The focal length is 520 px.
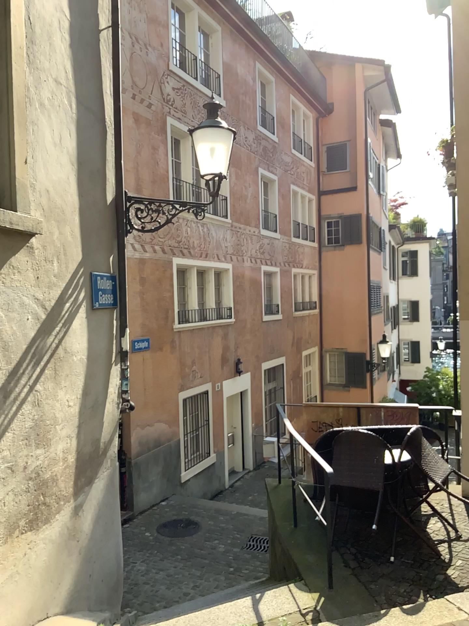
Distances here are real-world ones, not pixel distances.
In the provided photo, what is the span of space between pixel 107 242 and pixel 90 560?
2769 mm

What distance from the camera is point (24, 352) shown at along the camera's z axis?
3.34m

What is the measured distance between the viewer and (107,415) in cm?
470

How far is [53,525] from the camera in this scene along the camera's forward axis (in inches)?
146

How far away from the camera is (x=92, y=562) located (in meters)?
4.56

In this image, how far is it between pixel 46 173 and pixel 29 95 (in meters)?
0.51

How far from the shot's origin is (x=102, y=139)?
4609 millimetres

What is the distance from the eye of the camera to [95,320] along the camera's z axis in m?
4.41

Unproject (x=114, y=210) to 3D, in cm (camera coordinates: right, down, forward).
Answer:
(-111, -93, 478)

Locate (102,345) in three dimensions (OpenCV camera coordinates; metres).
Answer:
(-1.16, 0.29, 4.56)

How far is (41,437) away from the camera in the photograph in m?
3.55

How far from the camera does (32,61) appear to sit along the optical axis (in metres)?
3.51

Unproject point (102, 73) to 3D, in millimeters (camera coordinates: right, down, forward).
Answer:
(-1188, -2125, 4656)

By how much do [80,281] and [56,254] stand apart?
44cm

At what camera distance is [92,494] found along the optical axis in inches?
175
